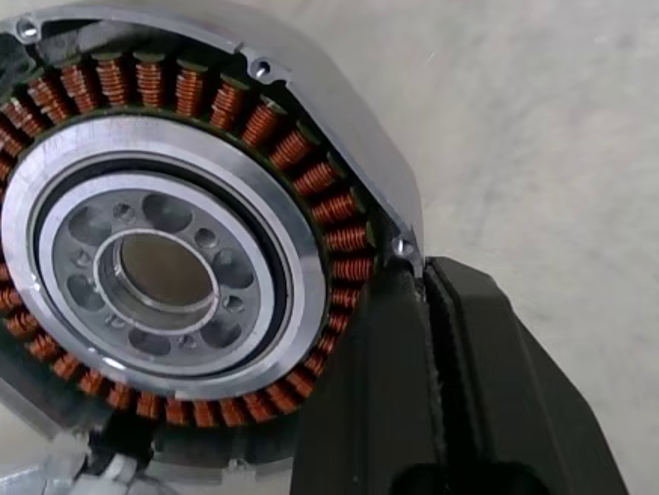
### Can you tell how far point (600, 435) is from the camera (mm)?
63mm.

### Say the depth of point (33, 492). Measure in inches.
4.9in.

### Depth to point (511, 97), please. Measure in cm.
12.2cm.

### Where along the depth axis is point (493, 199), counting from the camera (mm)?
129mm.

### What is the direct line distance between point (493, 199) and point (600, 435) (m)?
0.073m.

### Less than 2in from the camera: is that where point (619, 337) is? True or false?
False.

